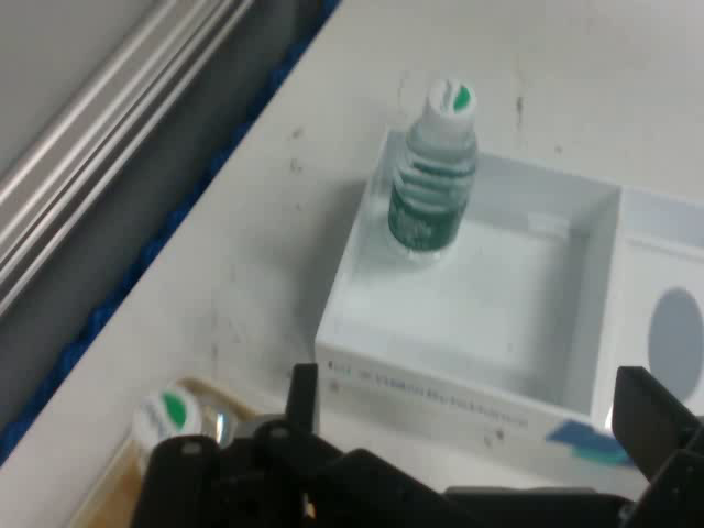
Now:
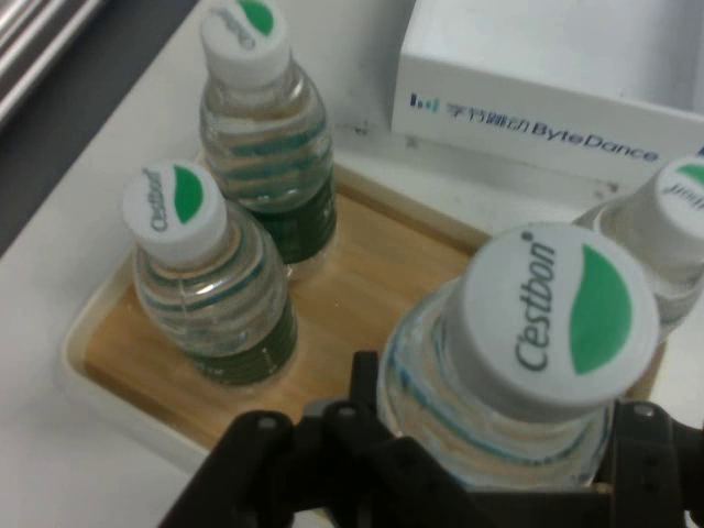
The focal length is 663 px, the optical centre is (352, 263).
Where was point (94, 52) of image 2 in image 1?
[72, 267]
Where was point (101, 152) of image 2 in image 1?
[68, 393]
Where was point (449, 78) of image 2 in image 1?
[355, 360]
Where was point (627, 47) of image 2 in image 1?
[518, 300]
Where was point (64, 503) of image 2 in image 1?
out of view
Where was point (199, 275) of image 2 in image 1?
out of view
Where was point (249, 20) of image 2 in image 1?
[167, 422]
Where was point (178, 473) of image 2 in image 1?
out of view
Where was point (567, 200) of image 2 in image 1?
[460, 445]
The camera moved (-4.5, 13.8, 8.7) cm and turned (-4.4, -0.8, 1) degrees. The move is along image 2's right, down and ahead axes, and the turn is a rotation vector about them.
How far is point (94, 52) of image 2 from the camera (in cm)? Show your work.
In image 1: (72, 267)
Lens distortion: small
Corrected for the turn = (72, 267) rotated by (4.4, 0.8, -1) degrees = (82, 221)
Parallax in y = 221 - 52 = 169 px
Pixels from centre = 221 - 263 = -42 px
Depth = (focal length * move down - pixels from centre * move ahead) / parallax = (663 * 13.8 - (-42) * 8.7) / 169 = (9149.4 - (-365.4)) / 169 = 9514.8 / 169 = 56.3 cm
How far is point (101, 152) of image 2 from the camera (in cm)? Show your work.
In image 1: (68, 393)
Lens distortion: small
Corrected for the turn = (68, 393) rotated by (4.4, 0.8, -1) degrees = (84, 345)
Parallax in y = 345 - 152 = 193 px
Pixels from centre = 345 - 263 = 82 px
Depth = (focal length * move down - pixels from centre * move ahead) / parallax = (663 * 13.8 - 82 * 8.7) / 193 = (9149.4 - 713.4) / 193 = 8436 / 193 = 43.7 cm
